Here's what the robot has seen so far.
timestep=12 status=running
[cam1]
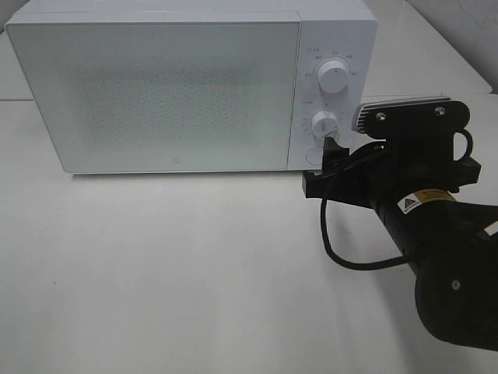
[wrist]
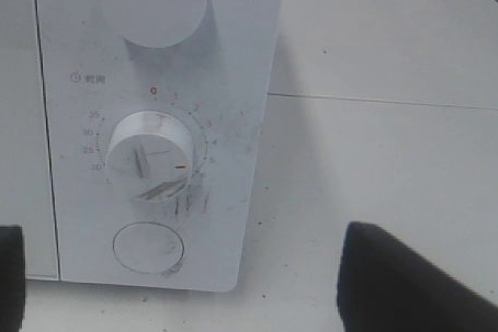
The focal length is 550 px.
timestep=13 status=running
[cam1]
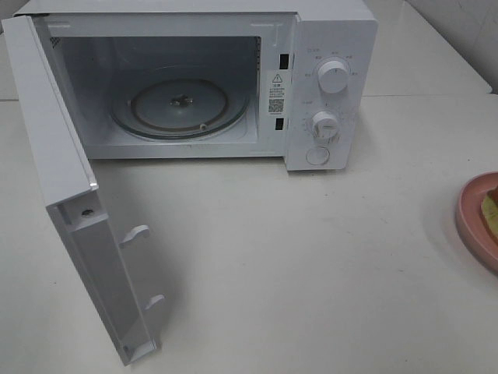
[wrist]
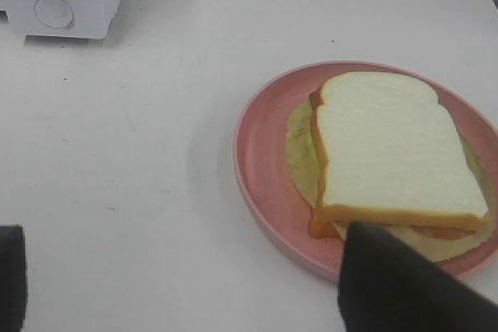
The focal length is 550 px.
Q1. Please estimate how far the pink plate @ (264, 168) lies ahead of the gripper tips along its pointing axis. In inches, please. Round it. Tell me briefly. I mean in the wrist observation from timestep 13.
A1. 11 inches from the fingertips.

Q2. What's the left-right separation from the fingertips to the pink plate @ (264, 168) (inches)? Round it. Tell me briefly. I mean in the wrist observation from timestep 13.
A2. Approximately 3 inches to the right.

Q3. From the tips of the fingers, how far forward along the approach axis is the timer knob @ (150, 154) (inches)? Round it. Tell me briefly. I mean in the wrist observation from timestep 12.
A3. Approx. 4 inches.

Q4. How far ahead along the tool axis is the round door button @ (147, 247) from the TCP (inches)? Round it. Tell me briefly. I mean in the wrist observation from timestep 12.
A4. 5 inches ahead.

